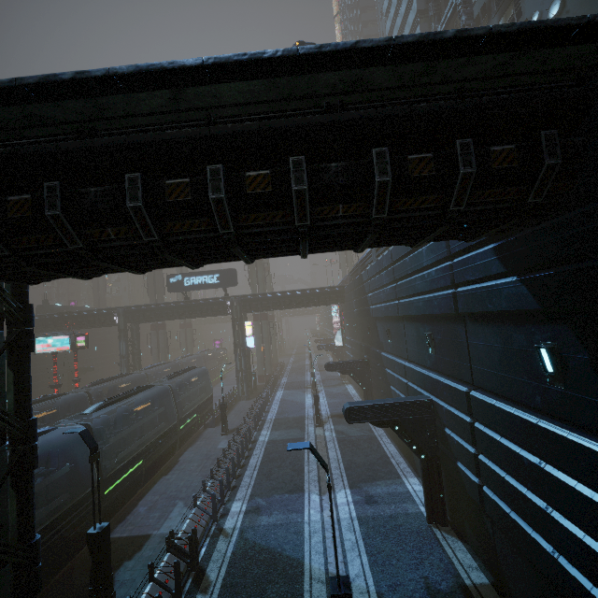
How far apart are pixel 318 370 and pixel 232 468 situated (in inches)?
1342

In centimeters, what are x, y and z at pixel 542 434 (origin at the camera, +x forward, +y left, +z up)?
(641, -522, -292)

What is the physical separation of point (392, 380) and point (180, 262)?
49.5 feet

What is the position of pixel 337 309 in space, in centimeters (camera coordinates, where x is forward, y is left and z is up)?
(4100, -532, -147)

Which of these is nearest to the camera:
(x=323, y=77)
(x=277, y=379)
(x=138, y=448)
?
(x=323, y=77)

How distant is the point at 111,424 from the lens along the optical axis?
17219mm

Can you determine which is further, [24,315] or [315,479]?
[315,479]

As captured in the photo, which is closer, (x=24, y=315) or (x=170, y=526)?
(x=24, y=315)

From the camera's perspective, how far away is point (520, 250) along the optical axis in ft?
21.4

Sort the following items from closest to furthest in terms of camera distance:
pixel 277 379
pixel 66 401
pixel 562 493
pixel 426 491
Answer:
pixel 562 493 < pixel 426 491 < pixel 66 401 < pixel 277 379

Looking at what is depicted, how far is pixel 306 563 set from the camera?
10.6 m

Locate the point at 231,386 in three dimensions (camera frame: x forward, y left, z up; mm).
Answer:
(49250, 11158, -14390)

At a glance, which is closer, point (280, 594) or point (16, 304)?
point (16, 304)

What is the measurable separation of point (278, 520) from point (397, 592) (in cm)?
552

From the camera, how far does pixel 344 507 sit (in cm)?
1350

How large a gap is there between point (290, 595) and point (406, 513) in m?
5.90

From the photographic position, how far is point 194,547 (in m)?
10.8

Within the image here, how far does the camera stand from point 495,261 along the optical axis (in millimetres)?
7398

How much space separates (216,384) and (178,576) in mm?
44351

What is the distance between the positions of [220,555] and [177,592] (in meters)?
2.11

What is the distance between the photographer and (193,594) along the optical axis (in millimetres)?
9789

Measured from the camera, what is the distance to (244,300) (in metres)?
34.6

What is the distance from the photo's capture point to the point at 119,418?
53.6 ft
